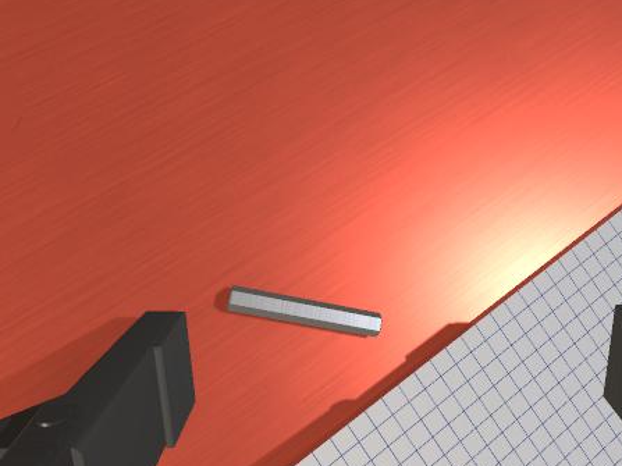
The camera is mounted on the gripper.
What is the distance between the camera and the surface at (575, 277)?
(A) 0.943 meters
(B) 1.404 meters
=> (A) 0.943 meters
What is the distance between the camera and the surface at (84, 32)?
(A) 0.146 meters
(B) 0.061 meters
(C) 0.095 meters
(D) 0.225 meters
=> (A) 0.146 meters
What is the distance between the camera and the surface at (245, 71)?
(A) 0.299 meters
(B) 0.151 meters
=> (B) 0.151 meters
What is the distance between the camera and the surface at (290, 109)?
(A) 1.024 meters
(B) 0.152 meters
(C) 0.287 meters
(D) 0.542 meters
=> (B) 0.152 meters
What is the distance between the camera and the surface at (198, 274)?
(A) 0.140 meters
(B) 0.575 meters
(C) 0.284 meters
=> (A) 0.140 meters
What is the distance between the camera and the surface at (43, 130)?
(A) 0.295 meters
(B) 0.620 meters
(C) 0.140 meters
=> (C) 0.140 meters
